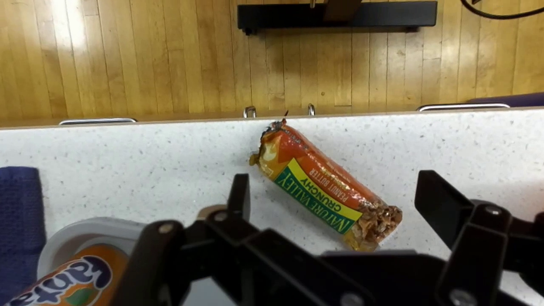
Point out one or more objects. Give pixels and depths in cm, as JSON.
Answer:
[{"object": "bar", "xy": [315, 187], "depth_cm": 23.2}]

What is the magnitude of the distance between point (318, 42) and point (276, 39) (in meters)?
0.136

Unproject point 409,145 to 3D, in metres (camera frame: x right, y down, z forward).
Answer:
(0.107, -0.006, 0.248)

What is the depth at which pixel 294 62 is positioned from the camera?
1019mm

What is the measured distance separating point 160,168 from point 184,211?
0.043 meters

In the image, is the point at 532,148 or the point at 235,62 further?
the point at 235,62

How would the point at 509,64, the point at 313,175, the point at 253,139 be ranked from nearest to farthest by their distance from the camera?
the point at 313,175 < the point at 253,139 < the point at 509,64

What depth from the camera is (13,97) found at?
3.741 ft

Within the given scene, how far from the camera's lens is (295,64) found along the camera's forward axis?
1.020 metres

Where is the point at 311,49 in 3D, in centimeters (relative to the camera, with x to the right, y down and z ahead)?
(12.0, -33.4, 100.6)

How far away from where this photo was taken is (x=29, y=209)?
0.270 metres

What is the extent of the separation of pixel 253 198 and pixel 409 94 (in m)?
0.893

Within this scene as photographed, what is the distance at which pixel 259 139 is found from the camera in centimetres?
25.8

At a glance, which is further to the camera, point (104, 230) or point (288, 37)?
point (288, 37)

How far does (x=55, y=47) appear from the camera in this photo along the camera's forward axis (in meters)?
1.091

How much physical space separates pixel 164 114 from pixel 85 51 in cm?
34.9

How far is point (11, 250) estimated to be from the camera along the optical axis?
10.67 inches

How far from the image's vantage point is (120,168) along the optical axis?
27.1 cm
